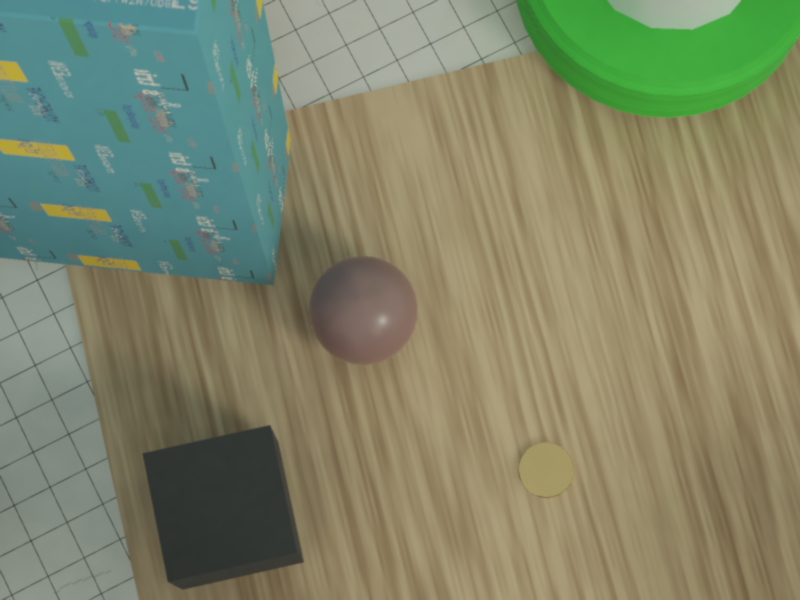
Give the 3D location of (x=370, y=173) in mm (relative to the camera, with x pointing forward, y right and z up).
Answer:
(729, -11, 48)

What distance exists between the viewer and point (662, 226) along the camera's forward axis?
0.724 m

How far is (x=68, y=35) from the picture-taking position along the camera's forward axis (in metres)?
0.460

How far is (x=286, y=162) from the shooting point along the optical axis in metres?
0.720

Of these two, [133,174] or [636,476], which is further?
[636,476]

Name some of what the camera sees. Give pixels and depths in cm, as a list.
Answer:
- block (222, 508): 65.7 cm

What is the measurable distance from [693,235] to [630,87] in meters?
0.063

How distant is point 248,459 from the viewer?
66.1 cm

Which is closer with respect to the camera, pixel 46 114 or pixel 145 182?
pixel 46 114

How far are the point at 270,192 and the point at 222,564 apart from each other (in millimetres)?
130

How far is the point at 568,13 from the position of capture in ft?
2.313

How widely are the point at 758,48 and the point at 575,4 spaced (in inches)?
2.71

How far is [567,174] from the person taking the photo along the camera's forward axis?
2.390 ft

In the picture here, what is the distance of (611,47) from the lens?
2.304ft

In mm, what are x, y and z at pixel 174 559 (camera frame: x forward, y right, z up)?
(654, -77, -89)

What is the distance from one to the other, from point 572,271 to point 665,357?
0.047m

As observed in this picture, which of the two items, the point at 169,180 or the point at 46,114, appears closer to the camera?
the point at 46,114

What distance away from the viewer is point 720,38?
2.306 ft
